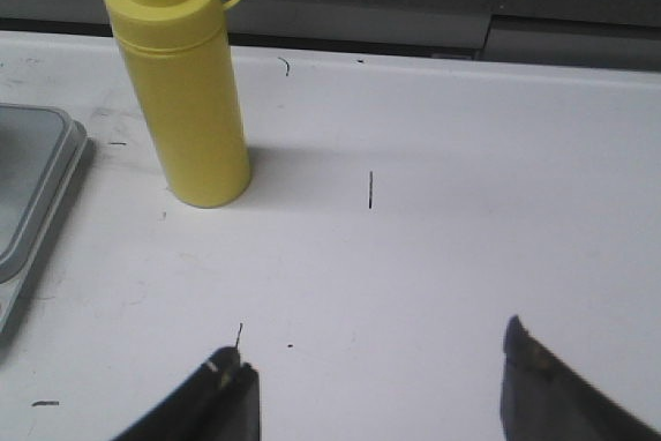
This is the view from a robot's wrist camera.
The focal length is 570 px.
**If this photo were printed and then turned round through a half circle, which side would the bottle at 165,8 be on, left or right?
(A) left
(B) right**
B

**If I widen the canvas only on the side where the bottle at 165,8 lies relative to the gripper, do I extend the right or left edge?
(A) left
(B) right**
A

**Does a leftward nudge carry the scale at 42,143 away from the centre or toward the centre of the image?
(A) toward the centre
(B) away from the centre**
B

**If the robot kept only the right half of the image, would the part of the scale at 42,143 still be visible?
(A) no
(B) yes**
A

